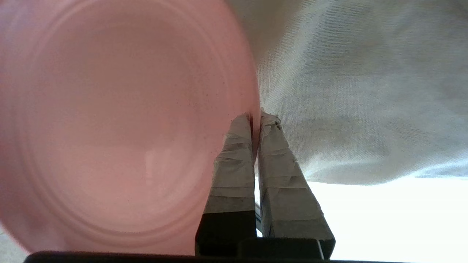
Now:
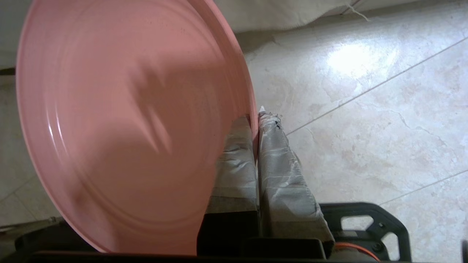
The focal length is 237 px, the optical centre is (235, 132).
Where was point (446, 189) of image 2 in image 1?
out of view
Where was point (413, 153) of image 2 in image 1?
out of view
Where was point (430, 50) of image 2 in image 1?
out of view
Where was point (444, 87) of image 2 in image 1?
out of view
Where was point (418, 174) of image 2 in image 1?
out of view
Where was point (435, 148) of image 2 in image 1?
out of view
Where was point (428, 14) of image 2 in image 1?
out of view
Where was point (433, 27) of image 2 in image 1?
out of view
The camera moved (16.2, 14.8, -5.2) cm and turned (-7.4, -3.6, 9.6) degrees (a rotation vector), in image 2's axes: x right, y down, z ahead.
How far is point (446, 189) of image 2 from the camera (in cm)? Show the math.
Match in image 1: out of view, so can't triangulate
Depth ≈ 65.2 cm
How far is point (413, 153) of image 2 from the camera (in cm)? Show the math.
Match in image 1: out of view, so can't triangulate
Depth ≈ 64.3 cm
